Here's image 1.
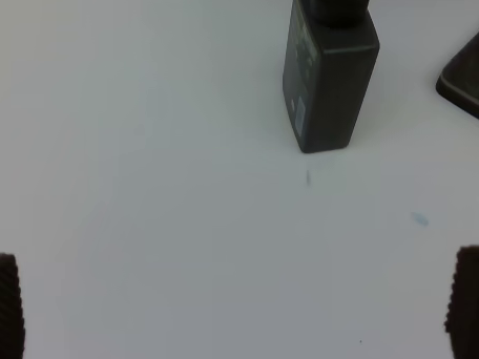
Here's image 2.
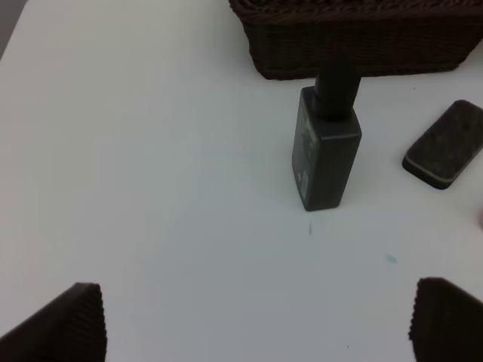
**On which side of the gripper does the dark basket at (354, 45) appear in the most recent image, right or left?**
Right

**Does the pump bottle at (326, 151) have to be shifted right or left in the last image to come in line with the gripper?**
Left

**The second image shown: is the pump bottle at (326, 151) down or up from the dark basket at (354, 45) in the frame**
Down

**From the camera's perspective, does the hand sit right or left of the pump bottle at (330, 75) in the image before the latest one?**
Left

